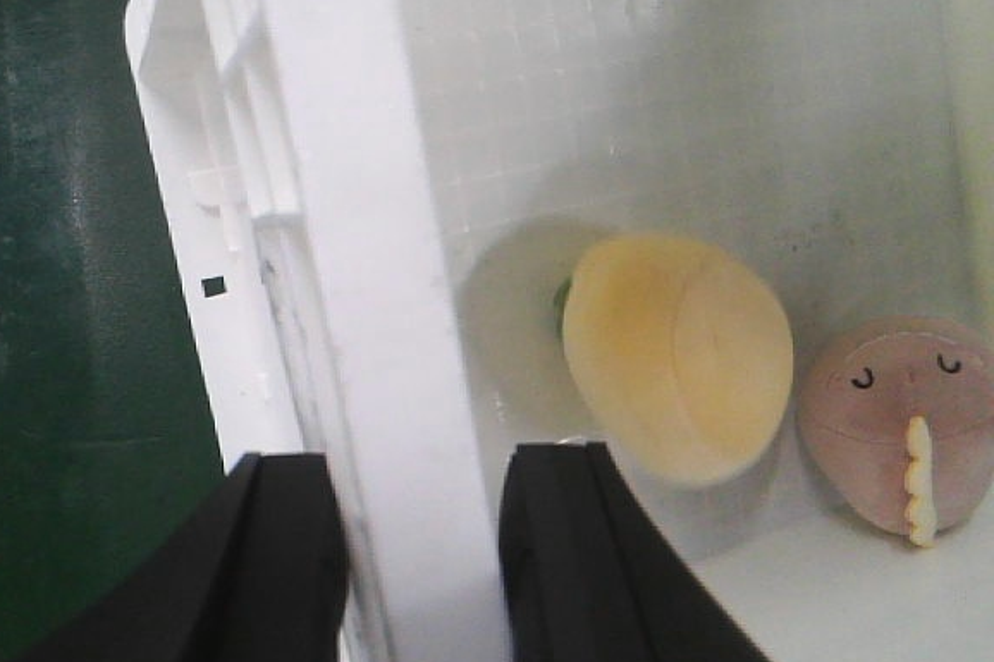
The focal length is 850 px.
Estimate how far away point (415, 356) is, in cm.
9.5
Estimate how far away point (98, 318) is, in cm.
33.1
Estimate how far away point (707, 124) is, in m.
0.362
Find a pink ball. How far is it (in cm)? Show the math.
Location: (900, 370)
Endpoints: (895, 317), (895, 532)
Apparent size = 532 − 317 = 215 px
Actual size ≈ 8.5 cm
Distance from the camera = focal length × actual size ÷ apparent size = 850 × 8.5 ÷ 215 = 33.6 cm
